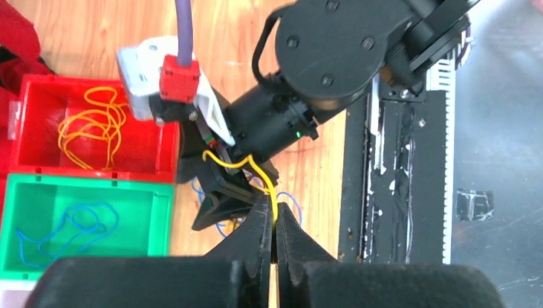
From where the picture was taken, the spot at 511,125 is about 488 millimetres away.
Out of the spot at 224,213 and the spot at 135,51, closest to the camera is the spot at 135,51.
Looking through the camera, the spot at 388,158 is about 475 millimetres away.
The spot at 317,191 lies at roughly 465 millimetres from the camera.
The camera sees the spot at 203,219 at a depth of 293 millimetres.
